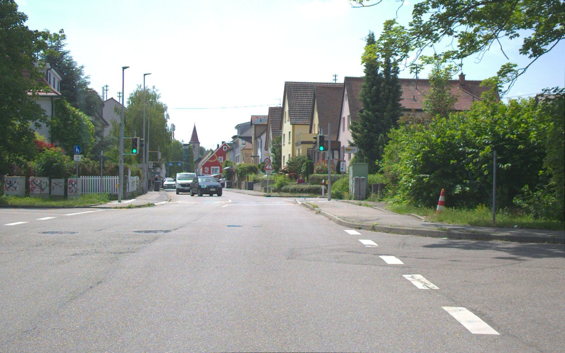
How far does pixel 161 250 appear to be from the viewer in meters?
17.1

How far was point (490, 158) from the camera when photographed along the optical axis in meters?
28.3

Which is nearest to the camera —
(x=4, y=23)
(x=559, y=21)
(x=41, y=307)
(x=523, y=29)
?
(x=41, y=307)

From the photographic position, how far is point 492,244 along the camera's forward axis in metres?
19.4

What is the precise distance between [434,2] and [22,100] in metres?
23.3

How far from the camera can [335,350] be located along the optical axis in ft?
27.1

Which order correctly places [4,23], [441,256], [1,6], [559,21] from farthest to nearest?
[4,23] > [1,6] > [559,21] > [441,256]

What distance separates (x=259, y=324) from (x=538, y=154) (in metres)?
20.1

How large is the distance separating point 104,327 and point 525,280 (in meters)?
6.52

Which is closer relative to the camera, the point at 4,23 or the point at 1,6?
the point at 1,6

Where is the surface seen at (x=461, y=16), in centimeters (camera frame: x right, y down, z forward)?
(426, -366, 2373)

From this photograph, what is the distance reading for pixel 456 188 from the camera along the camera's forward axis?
29.0 m

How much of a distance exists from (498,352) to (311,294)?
3766 mm

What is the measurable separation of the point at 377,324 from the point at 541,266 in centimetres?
661

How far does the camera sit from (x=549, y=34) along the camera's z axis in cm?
2412

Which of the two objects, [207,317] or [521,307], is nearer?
[207,317]

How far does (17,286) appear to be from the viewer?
12171 mm

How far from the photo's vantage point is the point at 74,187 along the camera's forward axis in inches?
2379

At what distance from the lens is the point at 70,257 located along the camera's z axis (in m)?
16.1

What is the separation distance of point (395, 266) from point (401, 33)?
1032cm

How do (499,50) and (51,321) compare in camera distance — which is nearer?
(51,321)

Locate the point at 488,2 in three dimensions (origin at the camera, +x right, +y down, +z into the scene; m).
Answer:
(4.90, -3.99, 23.82)

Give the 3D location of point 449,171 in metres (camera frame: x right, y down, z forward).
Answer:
(4.90, -0.03, 29.27)
